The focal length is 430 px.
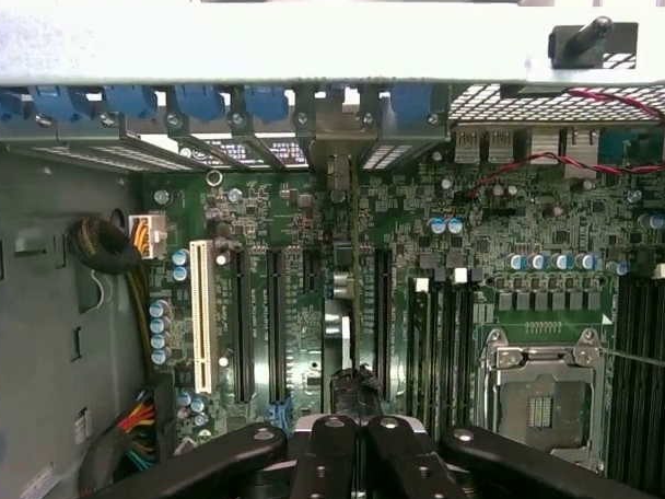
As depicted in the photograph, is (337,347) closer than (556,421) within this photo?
Yes

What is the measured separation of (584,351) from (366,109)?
8.11 inches

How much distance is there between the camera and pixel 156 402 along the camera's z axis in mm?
231

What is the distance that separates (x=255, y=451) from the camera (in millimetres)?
92

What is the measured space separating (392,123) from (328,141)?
2.2 centimetres

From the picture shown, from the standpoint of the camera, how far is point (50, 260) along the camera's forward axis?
17.5 cm

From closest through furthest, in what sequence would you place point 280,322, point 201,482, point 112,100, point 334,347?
point 201,482, point 112,100, point 334,347, point 280,322

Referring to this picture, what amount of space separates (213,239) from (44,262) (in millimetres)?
86

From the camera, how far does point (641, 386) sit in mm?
253

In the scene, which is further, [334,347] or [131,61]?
[334,347]

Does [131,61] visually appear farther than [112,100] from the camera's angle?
No

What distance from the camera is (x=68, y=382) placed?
18.5 cm

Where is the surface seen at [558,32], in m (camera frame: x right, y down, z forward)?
(0.049, -0.047, 0.093)

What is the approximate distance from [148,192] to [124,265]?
6.3 cm

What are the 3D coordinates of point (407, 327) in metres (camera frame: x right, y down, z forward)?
(0.044, 0.046, 0.250)

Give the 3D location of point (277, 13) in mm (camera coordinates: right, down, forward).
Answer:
(-12, -51, 93)

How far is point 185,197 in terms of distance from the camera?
244mm

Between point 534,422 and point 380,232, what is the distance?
14.8 centimetres

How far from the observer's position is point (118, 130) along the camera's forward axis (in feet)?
0.444

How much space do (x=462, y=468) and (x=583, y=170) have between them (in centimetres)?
17.9

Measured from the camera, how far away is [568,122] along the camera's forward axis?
0.671ft

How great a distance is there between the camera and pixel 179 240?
24.6 cm

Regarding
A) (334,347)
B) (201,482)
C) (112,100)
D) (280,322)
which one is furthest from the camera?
(280,322)
